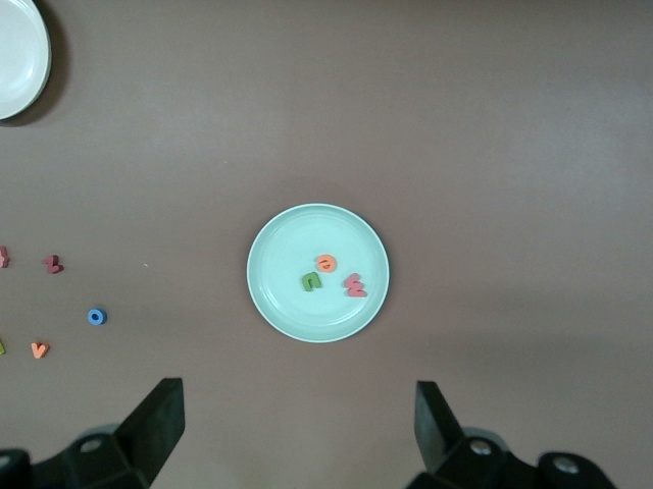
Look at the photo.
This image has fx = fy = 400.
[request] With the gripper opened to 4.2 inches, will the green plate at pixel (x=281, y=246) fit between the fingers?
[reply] no
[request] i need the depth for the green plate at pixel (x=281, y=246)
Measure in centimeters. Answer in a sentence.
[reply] The green plate at pixel (x=281, y=246) is at a depth of 56.5 centimeters.
